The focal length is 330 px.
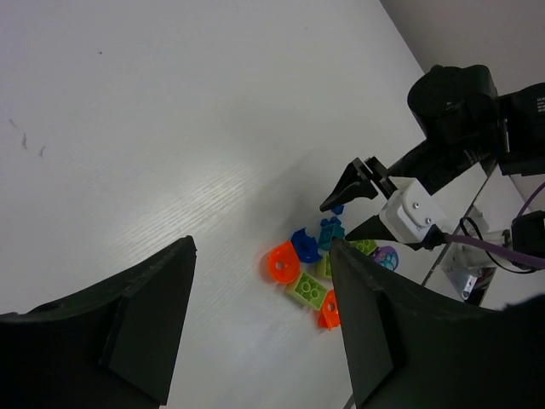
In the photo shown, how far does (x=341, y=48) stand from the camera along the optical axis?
62.9 centimetres

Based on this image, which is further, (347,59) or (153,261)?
(347,59)

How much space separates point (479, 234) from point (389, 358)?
0.682 m

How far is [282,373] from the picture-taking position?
16.14 inches

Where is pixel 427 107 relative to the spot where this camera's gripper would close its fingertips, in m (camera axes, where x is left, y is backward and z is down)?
(-0.152, -0.170, -0.112)

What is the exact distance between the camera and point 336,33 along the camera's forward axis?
63.3 cm

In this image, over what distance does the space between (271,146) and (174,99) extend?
147 mm

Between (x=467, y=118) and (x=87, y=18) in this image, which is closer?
(x=467, y=118)

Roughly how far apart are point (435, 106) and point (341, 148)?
25.0 centimetres

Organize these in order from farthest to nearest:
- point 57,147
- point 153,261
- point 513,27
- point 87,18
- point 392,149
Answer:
point 513,27 → point 392,149 → point 87,18 → point 57,147 → point 153,261

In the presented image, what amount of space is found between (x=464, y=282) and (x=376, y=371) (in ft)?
2.129

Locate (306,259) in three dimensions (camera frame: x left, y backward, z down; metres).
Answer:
(-0.042, -0.451, 0.073)

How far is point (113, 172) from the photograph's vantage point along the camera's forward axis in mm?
369

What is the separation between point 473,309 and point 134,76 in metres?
0.441

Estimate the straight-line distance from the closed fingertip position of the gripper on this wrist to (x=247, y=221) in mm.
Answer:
291

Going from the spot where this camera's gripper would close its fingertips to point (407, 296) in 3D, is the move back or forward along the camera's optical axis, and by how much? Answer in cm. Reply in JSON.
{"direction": "back", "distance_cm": 6.9}

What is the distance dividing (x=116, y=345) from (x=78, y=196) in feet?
1.045

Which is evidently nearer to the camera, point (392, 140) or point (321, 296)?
point (321, 296)

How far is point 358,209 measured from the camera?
0.546 metres

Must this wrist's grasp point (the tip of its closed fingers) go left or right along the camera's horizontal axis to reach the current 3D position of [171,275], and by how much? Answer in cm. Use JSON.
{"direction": "left", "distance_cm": 3.1}

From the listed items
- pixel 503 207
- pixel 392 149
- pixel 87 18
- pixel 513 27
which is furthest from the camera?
pixel 503 207

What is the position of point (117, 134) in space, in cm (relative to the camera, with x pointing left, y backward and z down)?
(18.2, -38.1, -8.1)

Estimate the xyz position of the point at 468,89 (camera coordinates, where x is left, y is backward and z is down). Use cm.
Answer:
(-17.5, -29.9, -10.5)

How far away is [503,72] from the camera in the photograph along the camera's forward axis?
0.726 m

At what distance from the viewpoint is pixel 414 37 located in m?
0.804

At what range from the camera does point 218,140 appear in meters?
0.447

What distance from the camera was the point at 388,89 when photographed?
674mm
